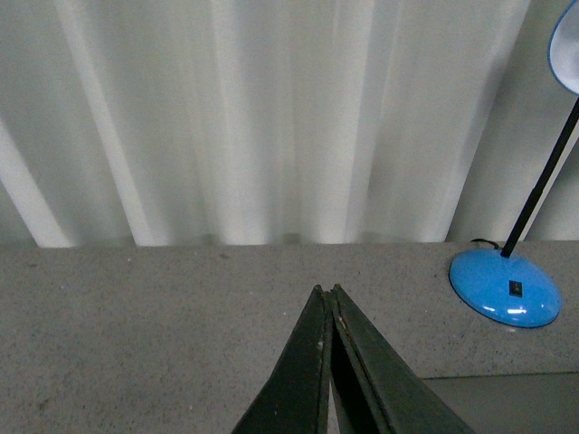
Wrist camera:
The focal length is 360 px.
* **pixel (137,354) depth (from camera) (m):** 0.401
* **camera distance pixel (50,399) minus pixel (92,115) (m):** -0.088
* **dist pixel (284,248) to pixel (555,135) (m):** 0.396
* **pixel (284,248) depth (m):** 0.559
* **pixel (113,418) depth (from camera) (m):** 0.342
